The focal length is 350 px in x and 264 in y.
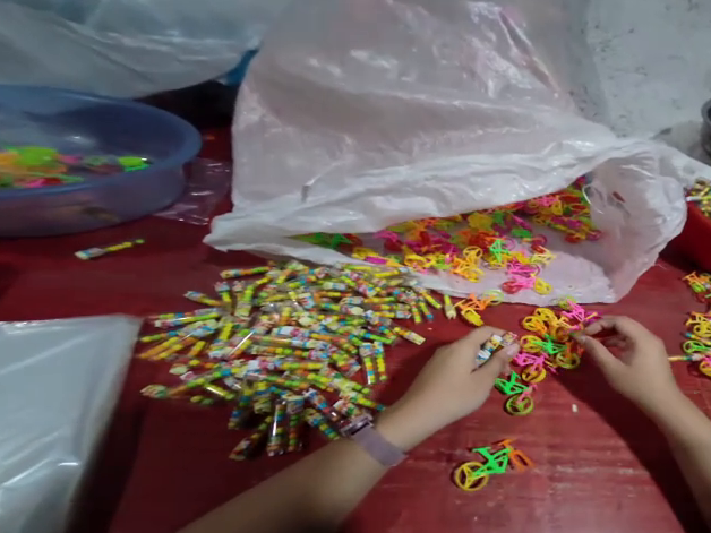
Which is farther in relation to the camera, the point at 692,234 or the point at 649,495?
the point at 692,234

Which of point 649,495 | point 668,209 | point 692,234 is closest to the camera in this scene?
point 649,495

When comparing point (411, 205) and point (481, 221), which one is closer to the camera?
point (411, 205)

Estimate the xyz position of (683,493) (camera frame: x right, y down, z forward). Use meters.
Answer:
(0.308, 0.311, 0.239)

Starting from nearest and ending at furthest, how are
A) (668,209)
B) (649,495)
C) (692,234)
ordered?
(649,495)
(668,209)
(692,234)

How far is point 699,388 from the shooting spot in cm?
32.1

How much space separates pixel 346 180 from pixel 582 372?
0.426 meters

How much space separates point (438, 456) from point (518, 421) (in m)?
0.092

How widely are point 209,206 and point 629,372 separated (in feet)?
2.178

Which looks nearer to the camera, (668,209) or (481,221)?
(668,209)

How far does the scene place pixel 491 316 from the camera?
466 millimetres

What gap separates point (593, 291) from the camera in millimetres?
481

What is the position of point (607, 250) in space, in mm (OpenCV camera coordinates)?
(435, -52, 551)

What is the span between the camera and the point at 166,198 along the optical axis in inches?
28.34

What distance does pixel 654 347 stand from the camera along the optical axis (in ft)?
0.880

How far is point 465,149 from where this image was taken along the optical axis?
46.4 cm

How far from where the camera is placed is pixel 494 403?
356 mm

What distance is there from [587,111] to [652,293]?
78.2 cm

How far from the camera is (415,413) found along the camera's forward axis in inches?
11.05

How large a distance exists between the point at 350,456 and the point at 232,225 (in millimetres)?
357

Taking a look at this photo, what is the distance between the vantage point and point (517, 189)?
35.7 cm

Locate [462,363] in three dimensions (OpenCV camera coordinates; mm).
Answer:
(83, 111, 298)

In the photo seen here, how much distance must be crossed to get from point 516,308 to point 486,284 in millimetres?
77
